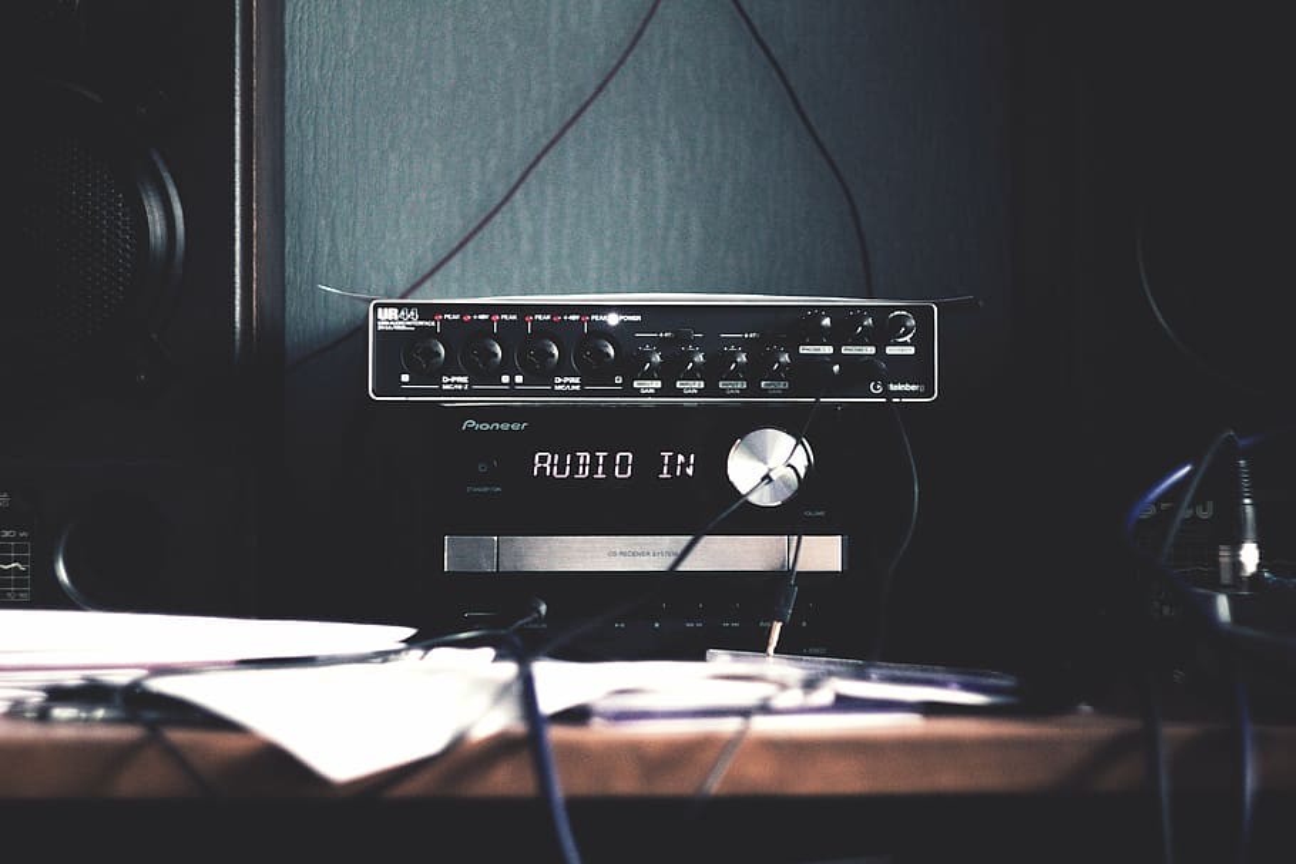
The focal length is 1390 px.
* **estimated 3D distance, the audio interface at 651,350 to the pioneer receiver at 647,459:** 50 mm
* **the cable connector at 1241,534 distance to camera:** 565 mm
* **the audio jack plug at 781,615–the cable connector at 1241,534 distance:** 192 mm
* **the pioneer receiver at 647,459 observed depth:** 644 mm
* **depth to the audio interface at 651,350:** 641 mm
* **line length the surface at 467,524 to the surface at 1197,333:** 348 mm
